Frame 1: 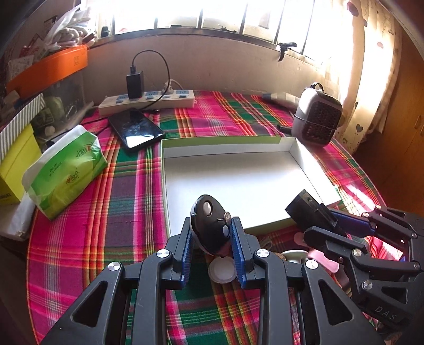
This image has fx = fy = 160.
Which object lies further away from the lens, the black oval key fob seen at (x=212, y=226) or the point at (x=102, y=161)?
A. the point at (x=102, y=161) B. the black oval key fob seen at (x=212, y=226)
A.
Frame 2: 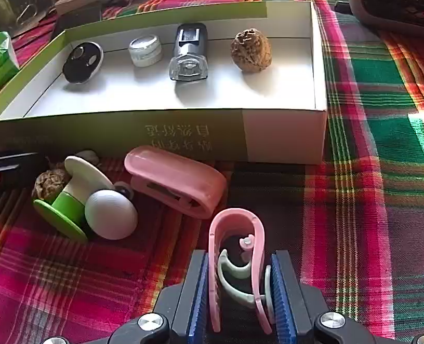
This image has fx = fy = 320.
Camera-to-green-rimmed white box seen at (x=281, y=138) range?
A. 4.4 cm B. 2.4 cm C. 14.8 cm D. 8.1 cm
C.
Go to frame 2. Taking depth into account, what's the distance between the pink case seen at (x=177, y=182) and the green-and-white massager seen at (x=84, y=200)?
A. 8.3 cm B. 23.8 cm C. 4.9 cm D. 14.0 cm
C.
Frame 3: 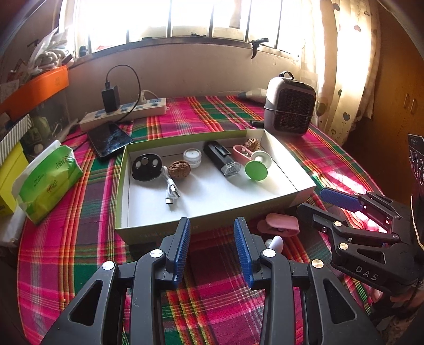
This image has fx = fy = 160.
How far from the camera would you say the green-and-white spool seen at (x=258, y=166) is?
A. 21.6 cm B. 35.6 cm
A.
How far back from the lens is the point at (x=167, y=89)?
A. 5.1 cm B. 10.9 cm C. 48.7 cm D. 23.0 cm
C.
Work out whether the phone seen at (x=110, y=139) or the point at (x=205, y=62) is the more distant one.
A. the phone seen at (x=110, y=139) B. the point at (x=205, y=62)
B.
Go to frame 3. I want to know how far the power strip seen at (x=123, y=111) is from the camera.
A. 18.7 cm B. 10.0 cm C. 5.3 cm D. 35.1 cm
D.
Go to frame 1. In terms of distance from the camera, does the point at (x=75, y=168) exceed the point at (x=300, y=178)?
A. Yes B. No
B.
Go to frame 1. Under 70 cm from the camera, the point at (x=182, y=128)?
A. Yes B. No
A.
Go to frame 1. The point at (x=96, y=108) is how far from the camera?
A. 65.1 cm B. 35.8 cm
B.
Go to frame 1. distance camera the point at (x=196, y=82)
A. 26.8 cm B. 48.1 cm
B.
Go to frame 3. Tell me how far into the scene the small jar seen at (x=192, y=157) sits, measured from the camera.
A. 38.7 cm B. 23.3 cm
B.
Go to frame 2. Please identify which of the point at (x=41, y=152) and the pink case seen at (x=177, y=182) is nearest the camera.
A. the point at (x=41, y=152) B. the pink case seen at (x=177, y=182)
B.
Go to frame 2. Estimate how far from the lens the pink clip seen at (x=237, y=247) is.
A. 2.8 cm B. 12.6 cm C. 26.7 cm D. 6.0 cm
B.
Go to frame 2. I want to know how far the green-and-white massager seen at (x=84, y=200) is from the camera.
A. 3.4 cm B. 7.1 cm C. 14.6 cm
C.
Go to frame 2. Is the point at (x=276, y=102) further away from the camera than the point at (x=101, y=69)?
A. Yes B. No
B.
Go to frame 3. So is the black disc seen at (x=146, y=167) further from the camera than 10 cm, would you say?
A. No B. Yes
B.
